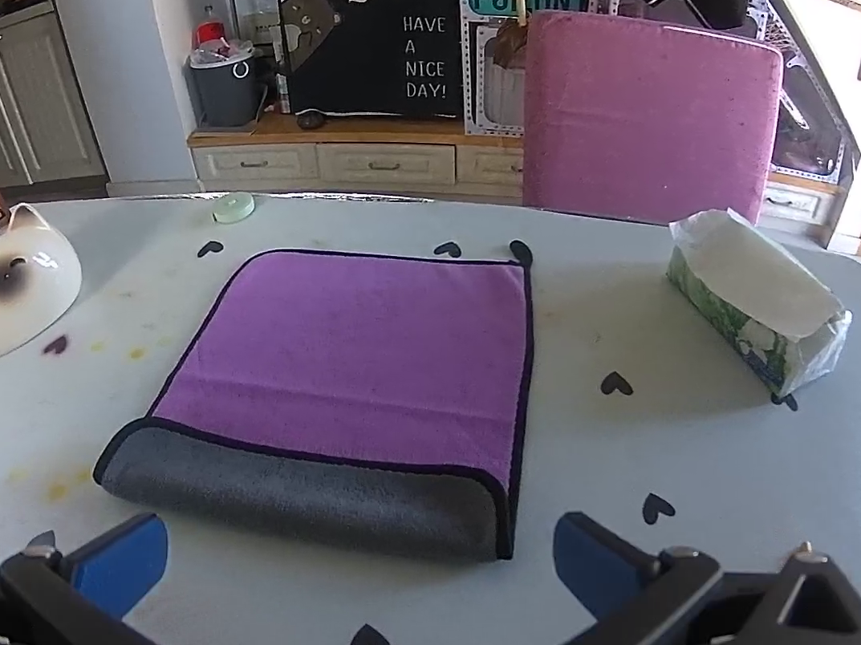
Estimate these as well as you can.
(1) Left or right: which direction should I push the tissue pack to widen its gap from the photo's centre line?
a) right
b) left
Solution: a)
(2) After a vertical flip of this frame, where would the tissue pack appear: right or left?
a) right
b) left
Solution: a)
